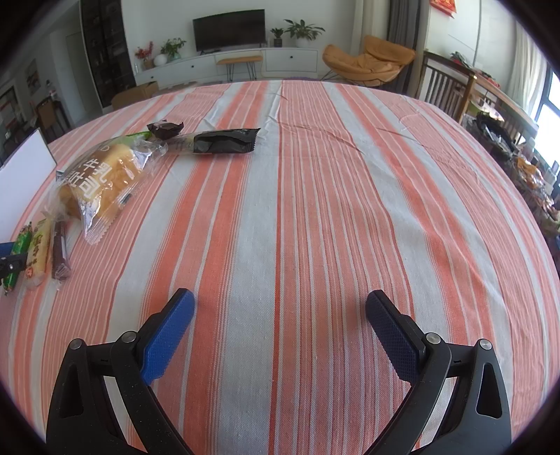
The camera's distance to the bread loaf at pixel (x=102, y=182) comes out to 12.1 cm.
From the lens, the black packet at pixel (x=224, y=141) is about 18.1 cm away.
When the point at (x=209, y=121) and the point at (x=178, y=132) are compared by camera distance, the farther is the point at (x=209, y=121).
